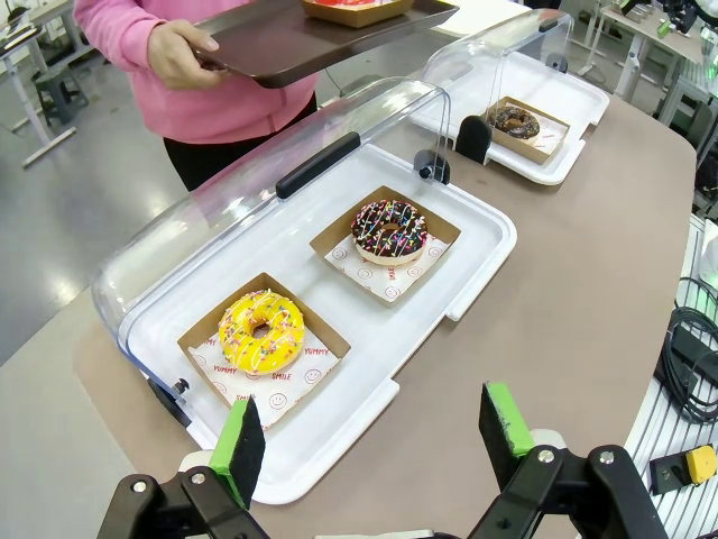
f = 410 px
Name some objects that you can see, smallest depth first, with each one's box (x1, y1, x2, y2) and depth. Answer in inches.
1. clear plastic lid: [92, 79, 449, 378], 12.1 in
2. white tray: [118, 146, 516, 504], 15.0 in
3. yellow donut: [219, 290, 305, 375], 15.9 in
4. cardboard box: [177, 273, 350, 403], 17.1 in
5. chocolate donut: [351, 200, 427, 265], 19.1 in
6. black cable: [660, 277, 718, 423], 19.5 in
7. cardboard box: [310, 186, 461, 304], 19.8 in
8. chocolate donut: [488, 106, 540, 139], 25.7 in
9. cardboard box: [482, 97, 570, 164], 26.0 in
10. white tray: [413, 53, 609, 185], 30.1 in
11. clear plastic lid: [421, 9, 573, 115], 33.6 in
12. gray stool: [35, 66, 89, 126], 89.9 in

